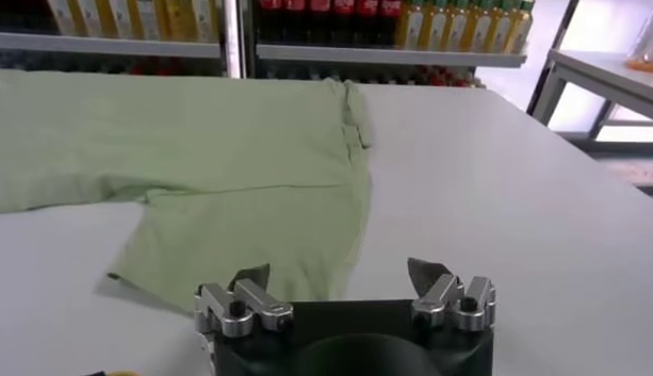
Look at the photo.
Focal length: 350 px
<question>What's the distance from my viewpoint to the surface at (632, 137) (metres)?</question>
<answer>About 2.262 metres</answer>
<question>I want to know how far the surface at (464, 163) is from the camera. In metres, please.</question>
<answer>About 0.410 metres</answer>
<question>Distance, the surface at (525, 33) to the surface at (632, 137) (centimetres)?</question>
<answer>About 177.2 centimetres</answer>
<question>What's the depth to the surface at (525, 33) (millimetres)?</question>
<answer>About 1135 millimetres</answer>
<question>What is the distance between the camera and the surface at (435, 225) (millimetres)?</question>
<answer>About 313 millimetres</answer>
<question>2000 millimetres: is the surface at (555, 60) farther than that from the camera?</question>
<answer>No</answer>
